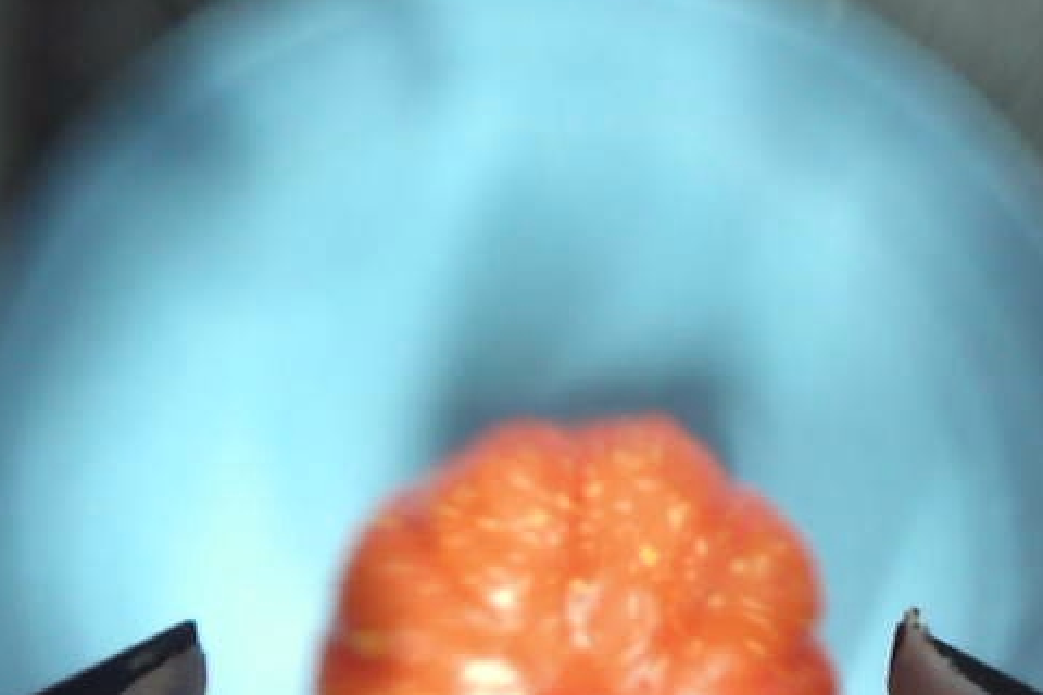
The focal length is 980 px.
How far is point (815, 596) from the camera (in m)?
0.14
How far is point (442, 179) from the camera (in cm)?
17.8
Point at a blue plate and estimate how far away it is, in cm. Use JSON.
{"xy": [168, 333], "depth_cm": 17.9}
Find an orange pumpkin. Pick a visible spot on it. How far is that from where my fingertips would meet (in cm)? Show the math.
Where the fingertips would meet: pixel (550, 648), depth ~ 13.4 cm
Orange pumpkin: pixel (576, 670), depth ~ 12.9 cm
Ahead = object depth - fingertip depth = 12.9 - 13.4 = -0.5 cm
Right of the fingertips ~ 0.3 cm
Down from the fingertips ~ 0.2 cm
Straight-line distance = sqrt(ahead**2 + right**2 + down**2) = sqrt((-0.5)**2 + 0.3**2 + 0.2**2) = 0.6 cm
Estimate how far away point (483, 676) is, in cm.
12.9
